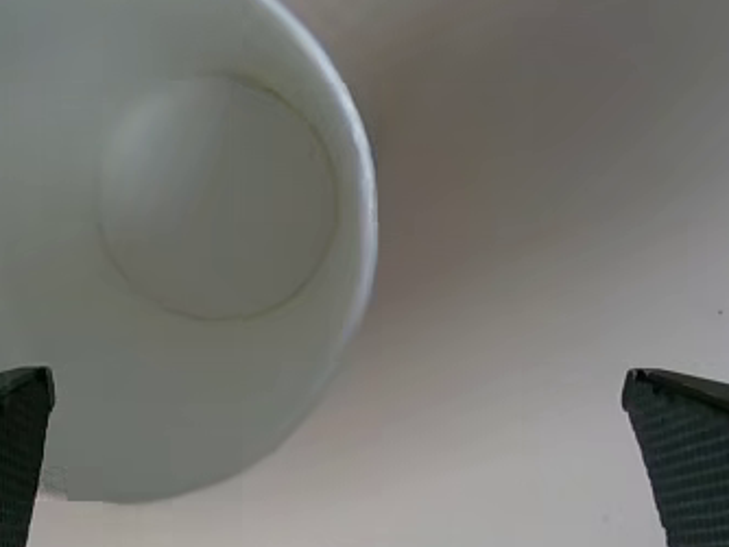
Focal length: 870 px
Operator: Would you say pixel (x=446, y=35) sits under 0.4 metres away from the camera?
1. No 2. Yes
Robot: 2.
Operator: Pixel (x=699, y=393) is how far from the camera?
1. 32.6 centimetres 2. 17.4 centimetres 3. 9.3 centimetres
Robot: 3.
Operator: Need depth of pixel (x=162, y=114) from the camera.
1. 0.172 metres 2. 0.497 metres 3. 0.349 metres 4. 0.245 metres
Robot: 1.
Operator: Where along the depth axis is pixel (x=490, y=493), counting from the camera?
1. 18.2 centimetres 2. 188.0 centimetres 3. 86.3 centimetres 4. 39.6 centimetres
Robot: 1.
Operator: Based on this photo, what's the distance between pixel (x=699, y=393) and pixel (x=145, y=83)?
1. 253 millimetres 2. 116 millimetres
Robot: 2.
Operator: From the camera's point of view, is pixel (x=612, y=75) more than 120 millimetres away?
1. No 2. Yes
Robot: 2.
